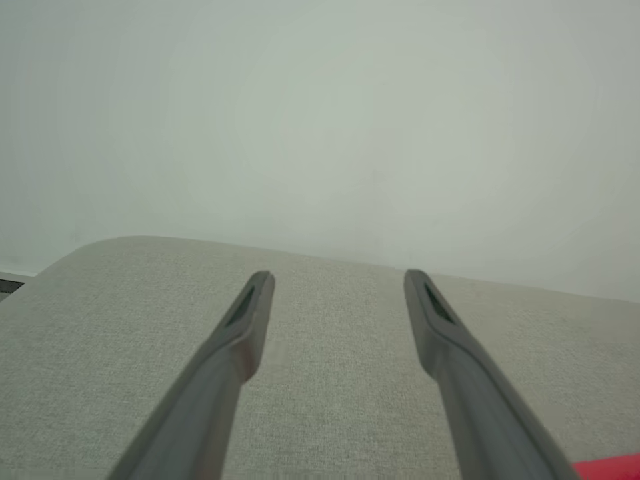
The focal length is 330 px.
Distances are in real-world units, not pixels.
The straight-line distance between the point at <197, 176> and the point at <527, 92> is 26.6 inches.
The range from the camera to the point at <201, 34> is 23.0 inches.
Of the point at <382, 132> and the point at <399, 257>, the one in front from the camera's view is the point at <382, 132>.
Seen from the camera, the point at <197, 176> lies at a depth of 26.9 inches.
